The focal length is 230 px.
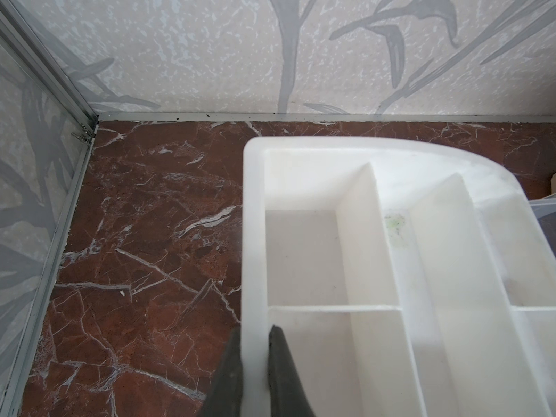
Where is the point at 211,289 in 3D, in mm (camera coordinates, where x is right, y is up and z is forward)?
(-97, -109, 329)

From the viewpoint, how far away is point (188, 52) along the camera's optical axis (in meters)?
0.36

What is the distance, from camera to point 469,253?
160 millimetres

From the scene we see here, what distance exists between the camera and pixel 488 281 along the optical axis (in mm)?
152

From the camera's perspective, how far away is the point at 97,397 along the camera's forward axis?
267mm

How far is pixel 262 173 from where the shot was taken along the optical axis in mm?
118

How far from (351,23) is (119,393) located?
566 millimetres

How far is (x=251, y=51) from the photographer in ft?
1.23

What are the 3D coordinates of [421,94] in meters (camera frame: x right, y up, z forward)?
(0.277, 0.210, 0.484)

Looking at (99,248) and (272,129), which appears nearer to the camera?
(99,248)

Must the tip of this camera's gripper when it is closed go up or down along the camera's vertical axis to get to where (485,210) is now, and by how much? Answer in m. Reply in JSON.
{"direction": "up", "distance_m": 0.049}

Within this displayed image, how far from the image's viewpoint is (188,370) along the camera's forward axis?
290mm

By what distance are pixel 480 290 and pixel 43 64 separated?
569mm

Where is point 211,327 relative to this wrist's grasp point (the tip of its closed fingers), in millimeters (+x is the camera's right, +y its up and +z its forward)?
(-83, -101, 216)

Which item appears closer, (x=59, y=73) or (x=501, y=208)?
(x=501, y=208)

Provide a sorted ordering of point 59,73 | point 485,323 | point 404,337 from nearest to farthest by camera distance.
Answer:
1. point 404,337
2. point 485,323
3. point 59,73

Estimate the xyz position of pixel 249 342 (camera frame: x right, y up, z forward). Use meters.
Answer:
(-0.011, -0.044, 0.082)

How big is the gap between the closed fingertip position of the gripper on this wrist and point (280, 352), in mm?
20

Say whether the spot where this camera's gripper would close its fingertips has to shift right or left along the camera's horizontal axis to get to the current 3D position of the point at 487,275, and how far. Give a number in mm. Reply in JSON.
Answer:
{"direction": "right", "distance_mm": 133}

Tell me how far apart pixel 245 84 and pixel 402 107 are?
1.080ft

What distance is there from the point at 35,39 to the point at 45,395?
0.45m

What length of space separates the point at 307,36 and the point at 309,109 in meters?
0.14

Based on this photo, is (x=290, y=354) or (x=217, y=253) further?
(x=217, y=253)

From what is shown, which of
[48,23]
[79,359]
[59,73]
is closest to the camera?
[79,359]

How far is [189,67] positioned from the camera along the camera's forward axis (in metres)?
0.38

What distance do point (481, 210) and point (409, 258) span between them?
0.181 feet

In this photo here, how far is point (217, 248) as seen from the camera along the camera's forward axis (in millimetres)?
352
